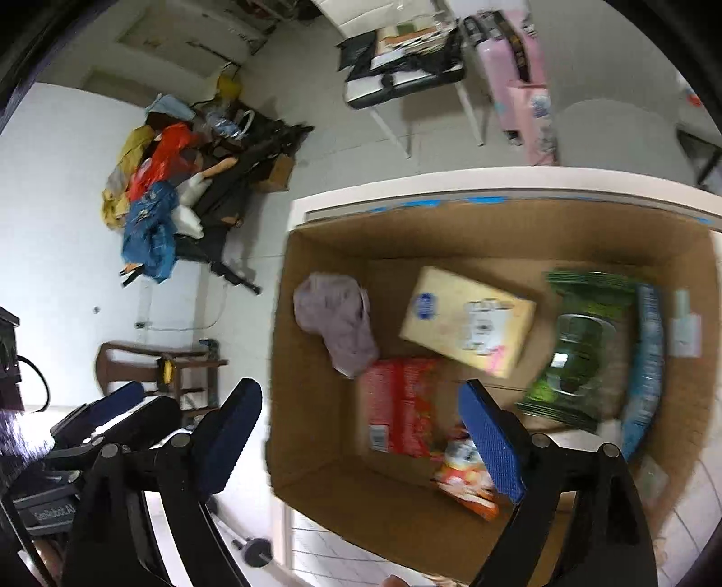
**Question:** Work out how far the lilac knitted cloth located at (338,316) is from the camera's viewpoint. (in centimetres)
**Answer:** About 23.4 centimetres from the camera.

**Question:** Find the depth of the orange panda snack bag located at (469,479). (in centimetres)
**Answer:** Close to 18.4 centimetres.

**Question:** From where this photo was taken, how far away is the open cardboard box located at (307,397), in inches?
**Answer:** That's 10.5 inches.

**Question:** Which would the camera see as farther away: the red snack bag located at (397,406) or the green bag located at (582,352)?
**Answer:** The red snack bag lies farther out.

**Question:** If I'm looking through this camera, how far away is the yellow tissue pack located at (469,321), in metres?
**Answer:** About 0.205 metres.

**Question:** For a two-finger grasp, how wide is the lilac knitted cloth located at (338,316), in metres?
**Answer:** About 0.055 metres across.

